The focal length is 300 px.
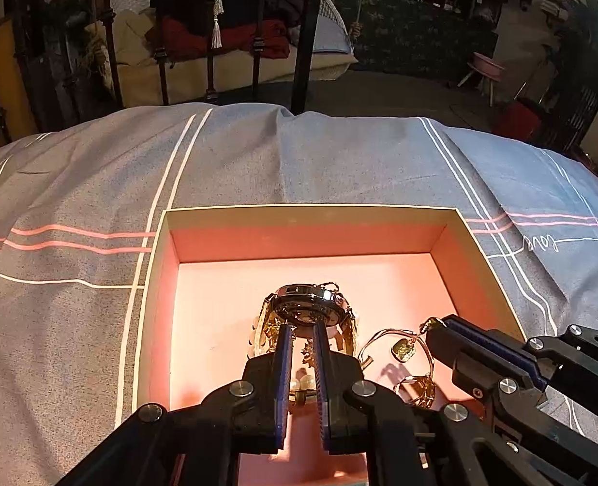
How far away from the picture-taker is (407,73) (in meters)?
2.121

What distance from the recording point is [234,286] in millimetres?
186

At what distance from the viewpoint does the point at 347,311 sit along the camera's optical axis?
0.151 meters

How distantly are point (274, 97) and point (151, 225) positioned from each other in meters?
1.149

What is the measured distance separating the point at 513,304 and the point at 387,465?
0.218 m

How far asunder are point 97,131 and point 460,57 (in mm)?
2985

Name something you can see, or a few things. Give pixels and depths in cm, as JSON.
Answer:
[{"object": "greenish pendant", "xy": [404, 349], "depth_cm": 16.8}, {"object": "shallow box", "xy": [305, 220], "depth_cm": 18.1}, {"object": "bed", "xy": [63, 201], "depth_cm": 19.0}, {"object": "watch", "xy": [310, 305], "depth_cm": 14.9}]

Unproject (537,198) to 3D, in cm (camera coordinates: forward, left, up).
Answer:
(29.7, -31.4, 6.3)

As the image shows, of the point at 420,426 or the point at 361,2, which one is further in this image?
the point at 361,2

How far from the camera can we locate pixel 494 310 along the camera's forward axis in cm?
15.1

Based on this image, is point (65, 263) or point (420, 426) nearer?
point (420, 426)

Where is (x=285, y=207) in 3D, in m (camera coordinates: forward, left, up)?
(0.172, 0.008, 0.021)

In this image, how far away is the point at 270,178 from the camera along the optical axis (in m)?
0.253

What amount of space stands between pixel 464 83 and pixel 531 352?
3032 millimetres

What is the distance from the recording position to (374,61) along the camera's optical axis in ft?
6.463

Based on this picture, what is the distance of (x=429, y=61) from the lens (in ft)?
6.766

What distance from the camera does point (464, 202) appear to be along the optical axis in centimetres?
27.5
